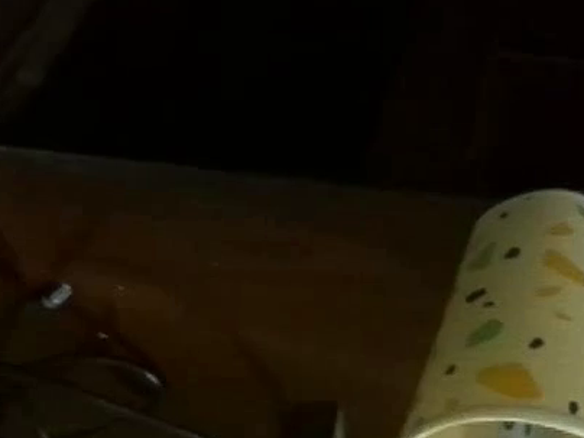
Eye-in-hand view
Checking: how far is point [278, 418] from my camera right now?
The camera is 19.3 in from point [278, 418].

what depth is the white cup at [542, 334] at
Its depth is about 11.7 in.

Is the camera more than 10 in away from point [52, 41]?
Yes

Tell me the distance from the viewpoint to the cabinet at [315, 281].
About 16.6 in from the camera.

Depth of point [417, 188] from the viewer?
Point [417, 188] sits about 15.5 in away.

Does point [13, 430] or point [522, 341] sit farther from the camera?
Point [13, 430] is the more distant one.

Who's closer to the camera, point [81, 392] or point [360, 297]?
Point [360, 297].

